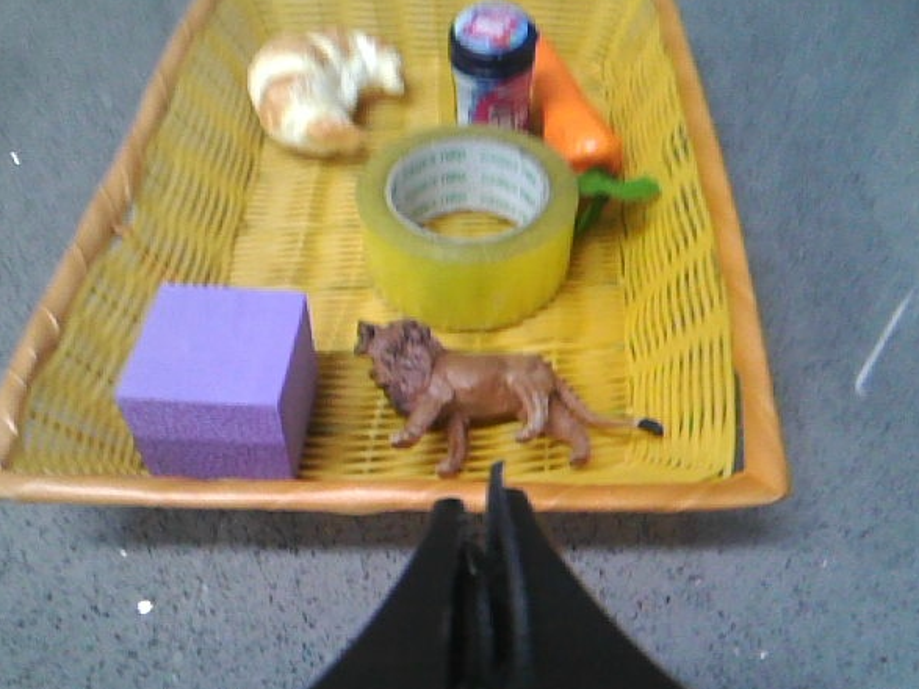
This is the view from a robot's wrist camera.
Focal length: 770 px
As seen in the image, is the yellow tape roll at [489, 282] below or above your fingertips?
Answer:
above
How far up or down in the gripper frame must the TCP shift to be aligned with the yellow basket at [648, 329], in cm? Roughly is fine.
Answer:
down 5 cm
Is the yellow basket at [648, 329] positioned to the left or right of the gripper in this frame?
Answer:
right
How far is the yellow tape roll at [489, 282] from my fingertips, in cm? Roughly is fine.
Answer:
approximately 25 cm
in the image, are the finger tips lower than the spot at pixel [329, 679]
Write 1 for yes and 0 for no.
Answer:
0
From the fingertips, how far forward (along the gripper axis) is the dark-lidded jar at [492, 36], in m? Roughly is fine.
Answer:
approximately 0.35 m
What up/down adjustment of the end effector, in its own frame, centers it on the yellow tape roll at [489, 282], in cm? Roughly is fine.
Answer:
down 3 cm
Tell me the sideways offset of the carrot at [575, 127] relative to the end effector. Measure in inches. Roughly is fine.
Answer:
right 2 in
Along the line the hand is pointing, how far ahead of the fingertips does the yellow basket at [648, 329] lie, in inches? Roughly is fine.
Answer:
approximately 10 in
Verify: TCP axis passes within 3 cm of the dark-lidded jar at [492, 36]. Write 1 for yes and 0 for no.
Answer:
0
